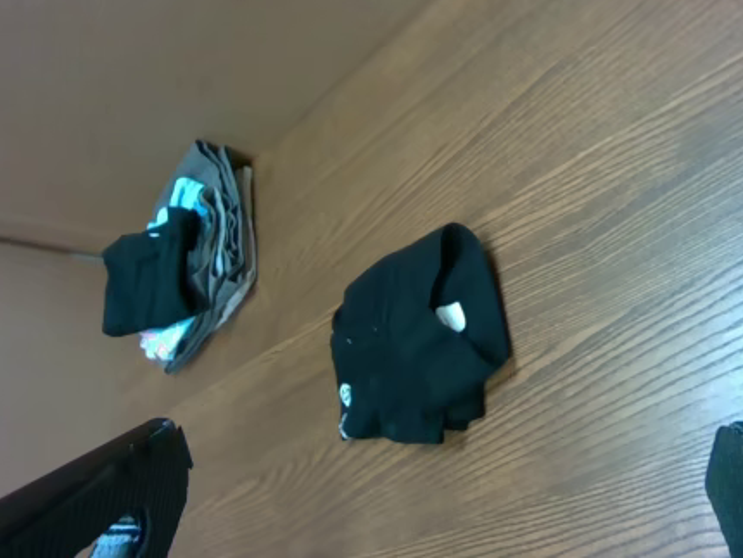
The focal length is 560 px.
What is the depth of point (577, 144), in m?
0.549
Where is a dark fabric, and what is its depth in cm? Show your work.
Position in the image: (412, 367)
Endpoints: (408, 247), (431, 443)
Span in pixels = √((431 − 408)² + (443 − 247)²) = 197 px
True span ≈ 19.0 cm
Distance = focal length × true span / span in pixels = 560 × 19.0 / 197 = 54.0 cm
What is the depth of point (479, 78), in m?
0.673
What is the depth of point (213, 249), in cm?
84.0
